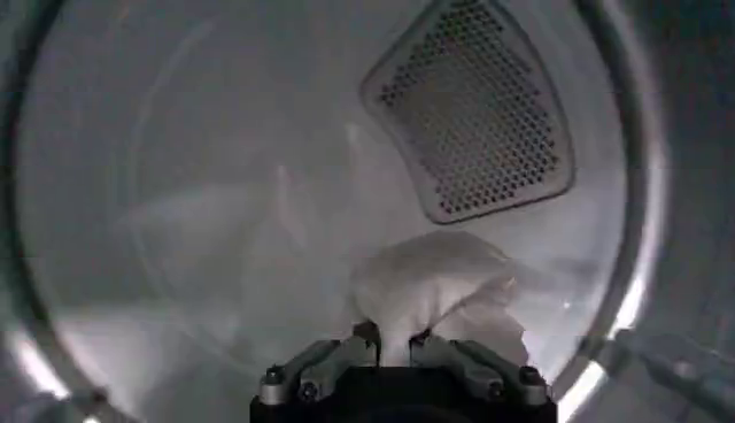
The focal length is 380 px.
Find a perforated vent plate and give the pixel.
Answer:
(471, 109)

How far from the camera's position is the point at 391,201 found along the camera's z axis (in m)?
0.302

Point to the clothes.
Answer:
(436,282)

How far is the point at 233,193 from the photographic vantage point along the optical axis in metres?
0.307
